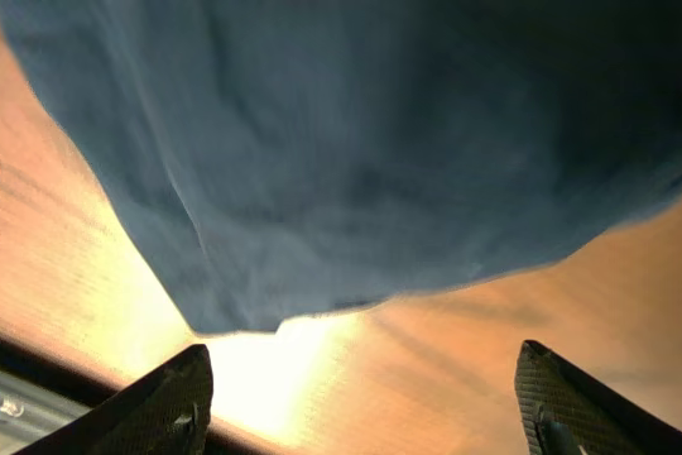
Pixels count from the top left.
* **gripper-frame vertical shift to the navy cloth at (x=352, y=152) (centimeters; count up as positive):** +1.8
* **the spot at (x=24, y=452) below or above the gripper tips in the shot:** below
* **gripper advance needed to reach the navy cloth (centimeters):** 13.6
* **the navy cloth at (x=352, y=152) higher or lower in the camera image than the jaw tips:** higher
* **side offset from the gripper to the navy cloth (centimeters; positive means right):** -0.5
